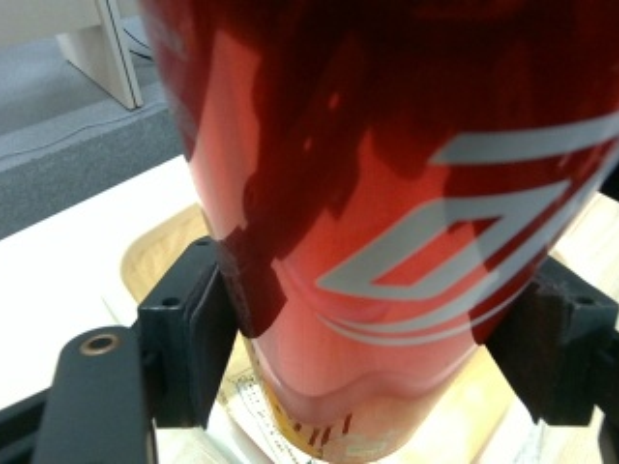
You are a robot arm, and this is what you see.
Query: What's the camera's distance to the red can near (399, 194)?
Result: Around 4.5 cm.
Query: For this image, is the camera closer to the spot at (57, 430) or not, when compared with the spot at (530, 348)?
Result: Yes.
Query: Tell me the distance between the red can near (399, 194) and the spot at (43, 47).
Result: Around 233.7 cm.
